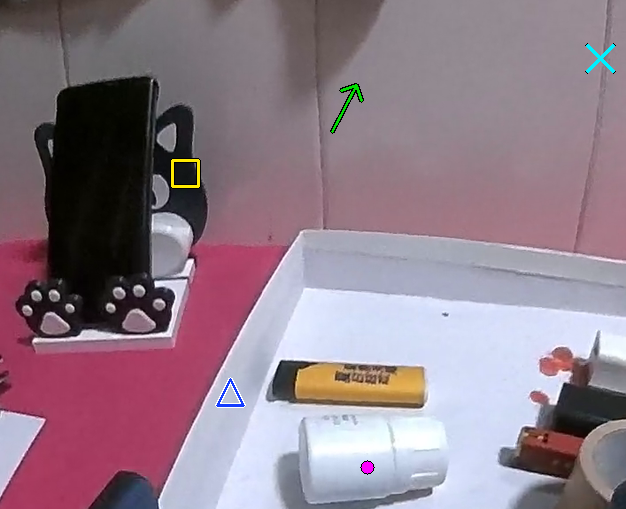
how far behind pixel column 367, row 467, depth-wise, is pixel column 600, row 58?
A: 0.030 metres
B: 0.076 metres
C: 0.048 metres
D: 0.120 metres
D
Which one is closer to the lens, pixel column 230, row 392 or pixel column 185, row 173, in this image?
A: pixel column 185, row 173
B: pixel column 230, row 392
B
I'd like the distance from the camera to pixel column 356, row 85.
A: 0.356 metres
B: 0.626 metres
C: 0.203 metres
A
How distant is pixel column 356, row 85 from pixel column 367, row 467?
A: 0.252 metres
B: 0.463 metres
A
